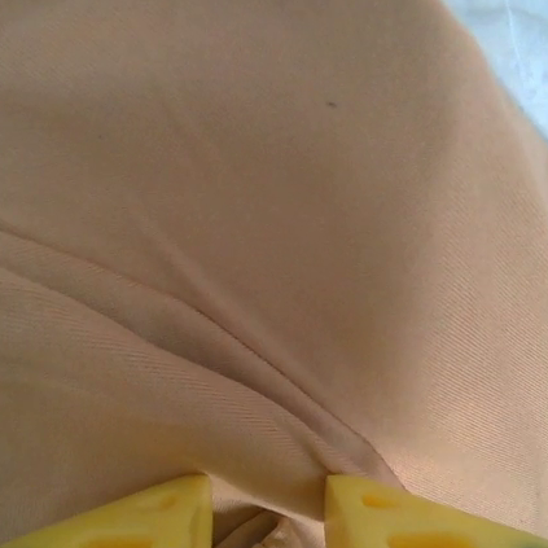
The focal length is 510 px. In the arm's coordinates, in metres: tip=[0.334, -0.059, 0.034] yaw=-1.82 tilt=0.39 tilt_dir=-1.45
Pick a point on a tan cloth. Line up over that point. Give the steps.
Tan cloth: pixel (255, 242)
Where the gripper would land: (265, 496)
Gap right in the picture ~ 0.003 m
Gap up in the picture ~ 0.045 m
Picture right, in the arm's axes = (cos(yaw), sin(yaw)) = (cos(-1.82), sin(-1.82)) = (-0.247, -0.969)
Picture up, in the arm's axes = (-sin(yaw), cos(yaw)) = (0.969, -0.247)
Move = gap right * picture right + gap up * picture up = 0.003 * (-0.247, -0.969) + 0.045 * (0.969, -0.247) = (0.043, -0.014) m
Target = tip + move = (0.334, -0.059) + (0.043, -0.014) = (0.377, -0.073) m
Length of the move = sqrt(0.043**2 + (-0.014)**2) = 0.045 m
Already lined up (within 0.02 m)? 0.045 >= 0.02, so no
